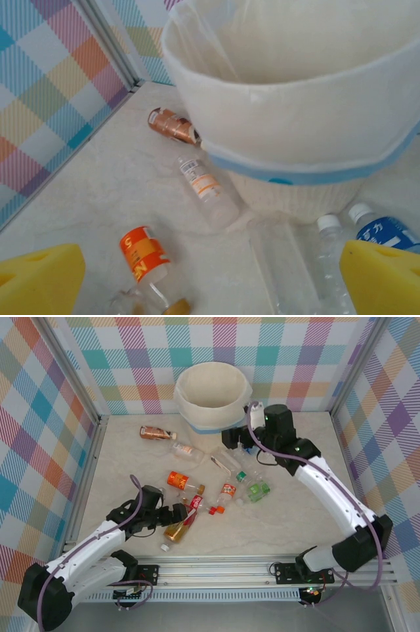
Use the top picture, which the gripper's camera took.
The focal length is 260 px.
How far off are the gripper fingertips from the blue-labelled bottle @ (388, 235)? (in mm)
322 mm from the fingertips.

